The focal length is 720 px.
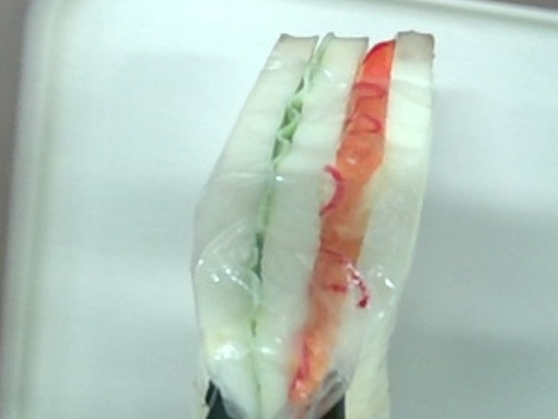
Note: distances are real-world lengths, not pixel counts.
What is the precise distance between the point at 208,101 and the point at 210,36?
0.025 meters

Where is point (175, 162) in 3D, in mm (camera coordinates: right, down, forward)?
(-40, -19, 285)

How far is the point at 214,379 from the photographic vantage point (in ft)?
0.456

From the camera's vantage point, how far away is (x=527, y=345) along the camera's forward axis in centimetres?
29.3

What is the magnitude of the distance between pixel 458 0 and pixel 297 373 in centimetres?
18.8

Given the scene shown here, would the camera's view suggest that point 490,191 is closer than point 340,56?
No

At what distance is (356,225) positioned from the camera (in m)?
0.144

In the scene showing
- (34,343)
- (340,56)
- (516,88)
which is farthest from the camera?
(34,343)

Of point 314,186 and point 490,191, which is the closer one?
point 314,186

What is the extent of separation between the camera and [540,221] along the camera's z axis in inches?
11.17

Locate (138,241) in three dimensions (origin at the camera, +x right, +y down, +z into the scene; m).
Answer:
(-0.055, 0.012, 0.291)

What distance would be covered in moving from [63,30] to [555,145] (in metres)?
0.197

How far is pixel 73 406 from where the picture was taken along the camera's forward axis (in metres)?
0.304

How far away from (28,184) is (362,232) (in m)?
0.186

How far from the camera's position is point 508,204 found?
0.283 metres

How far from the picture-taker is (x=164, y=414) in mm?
303

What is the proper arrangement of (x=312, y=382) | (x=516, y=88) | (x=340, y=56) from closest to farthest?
(x=312, y=382) < (x=340, y=56) < (x=516, y=88)

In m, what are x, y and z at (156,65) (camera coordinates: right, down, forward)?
(-0.046, -0.056, 0.278)

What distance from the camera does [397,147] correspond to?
0.152 meters

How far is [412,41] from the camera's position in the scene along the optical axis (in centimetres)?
17.2

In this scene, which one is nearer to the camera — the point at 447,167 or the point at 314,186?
the point at 314,186

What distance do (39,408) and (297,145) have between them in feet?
0.671

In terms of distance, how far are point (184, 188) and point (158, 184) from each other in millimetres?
10
